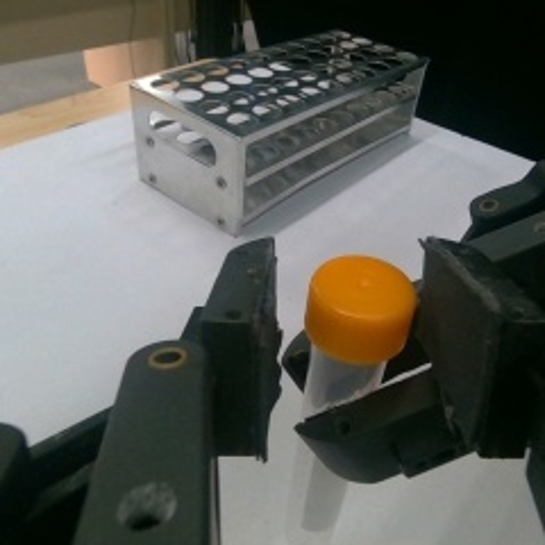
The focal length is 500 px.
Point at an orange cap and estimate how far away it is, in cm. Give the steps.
Position in the image: (362, 307)
Endpoints: (306, 300), (410, 317)
Apparent size = sqrt((410 - 306)**2 + (317 - 300)**2) = 105 px
True size ~ 2.0 cm
Depth = focal length * true size / apparent size = 500 * 2.0 / 105 = 9.5 cm
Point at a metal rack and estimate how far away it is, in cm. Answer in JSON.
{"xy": [273, 112], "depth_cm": 31.5}
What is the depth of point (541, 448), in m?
0.070
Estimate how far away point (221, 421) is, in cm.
8.0
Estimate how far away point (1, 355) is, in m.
0.243
